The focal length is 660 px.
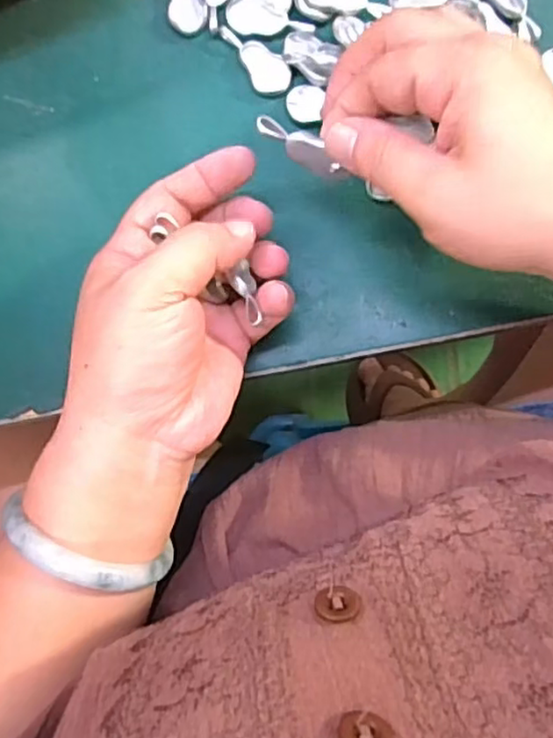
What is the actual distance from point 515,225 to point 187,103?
7.05 inches

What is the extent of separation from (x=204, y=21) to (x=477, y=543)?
26.7 centimetres

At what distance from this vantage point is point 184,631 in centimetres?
19.9

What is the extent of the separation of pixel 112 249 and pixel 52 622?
144 millimetres

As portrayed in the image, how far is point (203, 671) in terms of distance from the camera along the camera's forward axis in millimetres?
174

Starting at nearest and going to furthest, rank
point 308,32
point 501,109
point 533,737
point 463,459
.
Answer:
point 533,737 < point 501,109 < point 463,459 < point 308,32

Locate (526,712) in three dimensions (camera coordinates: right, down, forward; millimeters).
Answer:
(57, 79, 150)

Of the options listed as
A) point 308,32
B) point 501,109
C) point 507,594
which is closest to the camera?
point 507,594

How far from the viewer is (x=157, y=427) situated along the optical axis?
23.8cm

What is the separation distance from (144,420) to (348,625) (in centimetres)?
10.2

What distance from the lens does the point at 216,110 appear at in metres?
0.317

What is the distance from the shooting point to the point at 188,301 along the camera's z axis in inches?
9.14

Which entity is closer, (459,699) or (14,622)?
(459,699)

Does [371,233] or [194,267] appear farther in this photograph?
[371,233]

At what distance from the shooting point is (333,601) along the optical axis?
179mm

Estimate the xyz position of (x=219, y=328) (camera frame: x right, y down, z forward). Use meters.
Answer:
(-0.024, -0.017, 0.273)

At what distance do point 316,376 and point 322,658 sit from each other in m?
0.879

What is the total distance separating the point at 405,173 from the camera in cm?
22.6

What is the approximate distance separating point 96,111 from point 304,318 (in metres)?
0.144

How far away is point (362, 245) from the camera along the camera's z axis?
11.98 inches

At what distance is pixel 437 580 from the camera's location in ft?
0.593

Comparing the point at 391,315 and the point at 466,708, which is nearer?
the point at 466,708

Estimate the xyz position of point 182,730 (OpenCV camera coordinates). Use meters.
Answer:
(-0.023, 0.089, 0.160)
